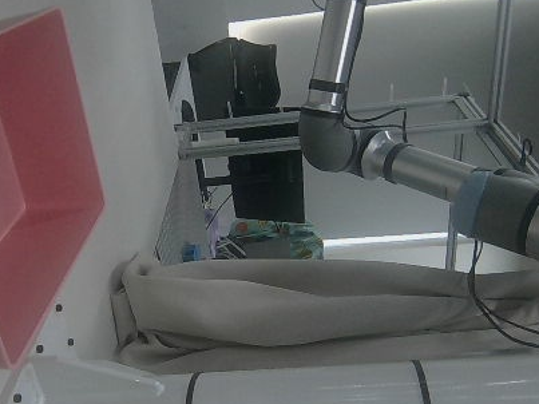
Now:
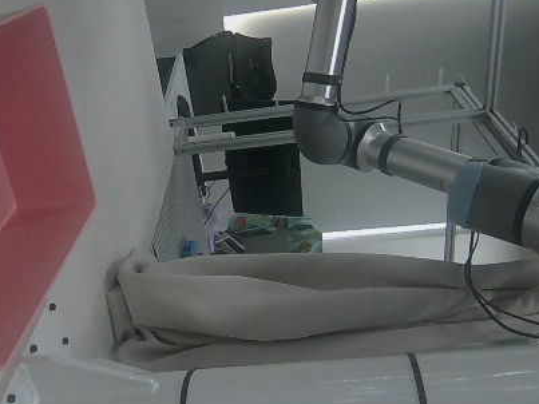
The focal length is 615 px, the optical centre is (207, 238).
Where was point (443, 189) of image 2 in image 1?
[448, 198]
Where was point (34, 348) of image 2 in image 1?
[40, 348]
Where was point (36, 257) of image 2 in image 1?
[46, 258]
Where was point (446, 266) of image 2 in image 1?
[448, 275]
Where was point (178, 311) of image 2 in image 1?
[182, 314]
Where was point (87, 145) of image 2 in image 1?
[95, 147]
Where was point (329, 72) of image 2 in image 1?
[336, 80]
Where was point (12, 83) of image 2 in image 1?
[25, 85]
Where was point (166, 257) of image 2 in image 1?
[169, 261]
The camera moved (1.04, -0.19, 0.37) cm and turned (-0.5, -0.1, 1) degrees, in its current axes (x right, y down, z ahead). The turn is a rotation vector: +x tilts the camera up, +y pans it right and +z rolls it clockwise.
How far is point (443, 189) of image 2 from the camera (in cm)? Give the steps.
In image 1: (448, 198)
Lens distortion: small
Corrected for the turn = (448, 198) rotated by (0.5, 0.1, -1) degrees = (449, 188)
Shift in x = 449 - 443 = 6 px, too small to triangulate
Depth ~ 124.7 cm
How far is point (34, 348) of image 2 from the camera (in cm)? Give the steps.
In image 1: (40, 348)
Lens distortion: small
Corrected for the turn = (40, 348) rotated by (0.5, 0.1, -1) degrees = (43, 345)
Shift in x = 43 - 34 = 9 px, too small to triangulate
Depth ~ 75.4 cm
